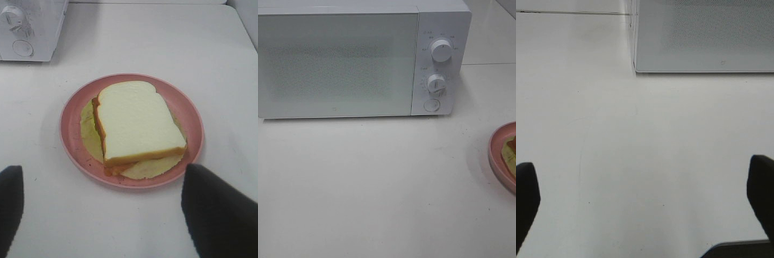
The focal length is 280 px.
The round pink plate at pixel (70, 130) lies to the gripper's left.
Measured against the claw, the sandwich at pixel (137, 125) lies right.
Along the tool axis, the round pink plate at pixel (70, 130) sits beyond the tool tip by 29 cm.
